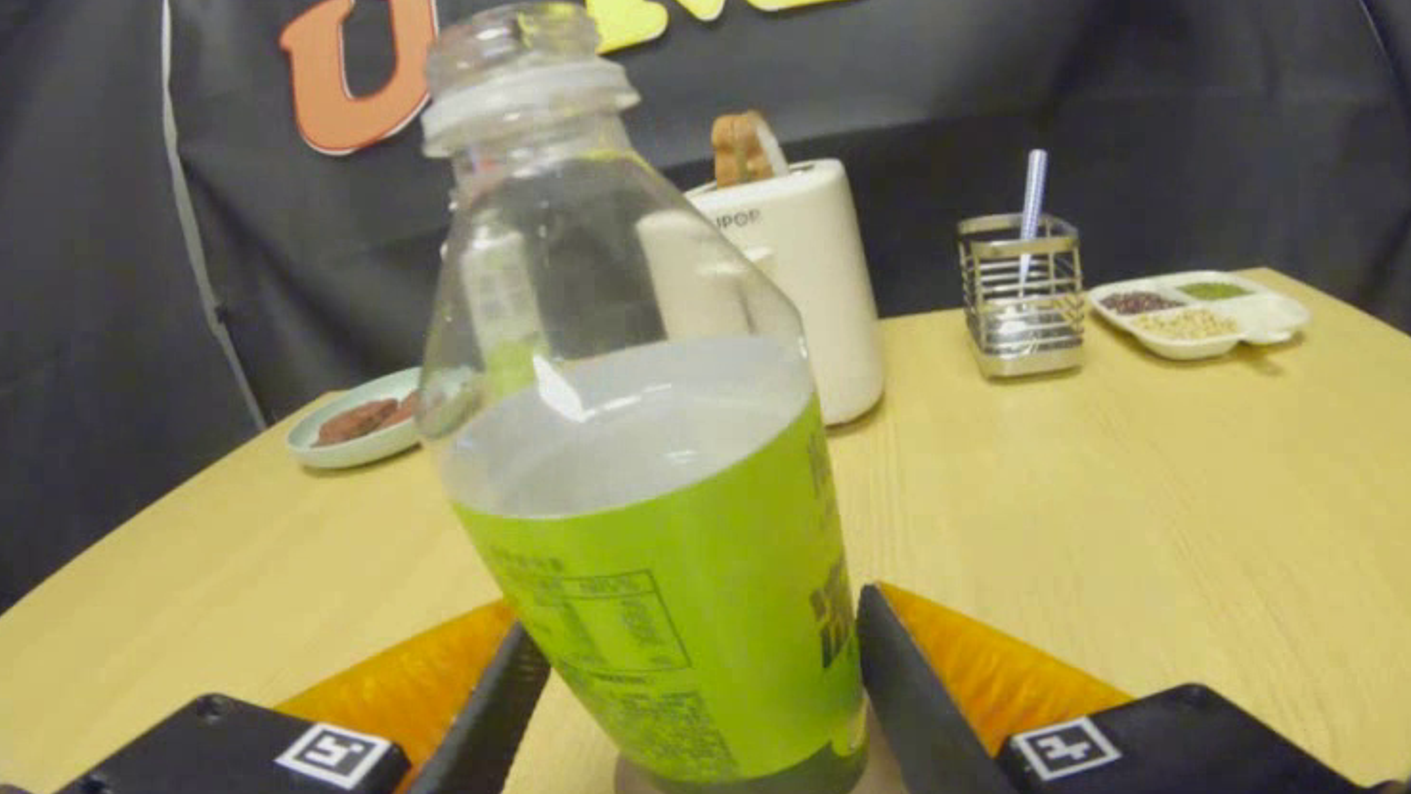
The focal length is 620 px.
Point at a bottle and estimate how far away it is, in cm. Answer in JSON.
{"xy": [614, 410], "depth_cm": 8.8}
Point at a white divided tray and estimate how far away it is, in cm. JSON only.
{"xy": [1167, 320], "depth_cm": 33.7}
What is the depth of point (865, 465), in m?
0.304
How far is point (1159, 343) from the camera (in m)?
0.315
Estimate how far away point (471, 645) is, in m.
0.117
